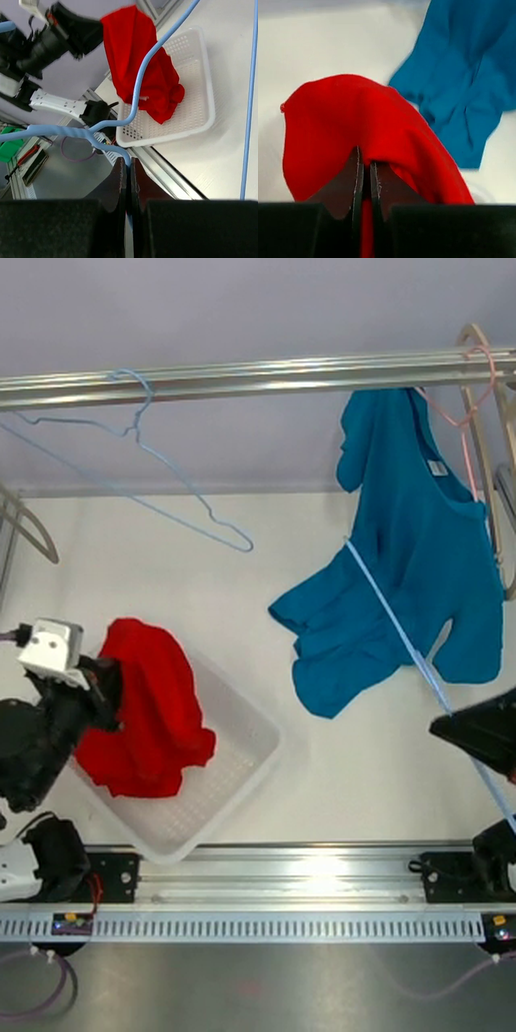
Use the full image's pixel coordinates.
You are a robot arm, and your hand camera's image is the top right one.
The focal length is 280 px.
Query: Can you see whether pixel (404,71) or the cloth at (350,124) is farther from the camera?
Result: pixel (404,71)
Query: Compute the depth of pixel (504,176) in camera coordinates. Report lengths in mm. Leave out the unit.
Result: 520
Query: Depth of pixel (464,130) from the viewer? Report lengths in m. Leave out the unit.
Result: 0.553
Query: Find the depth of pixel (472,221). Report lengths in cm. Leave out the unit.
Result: 3.6
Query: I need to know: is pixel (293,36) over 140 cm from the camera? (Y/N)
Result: N
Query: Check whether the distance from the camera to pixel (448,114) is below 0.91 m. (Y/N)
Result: Y
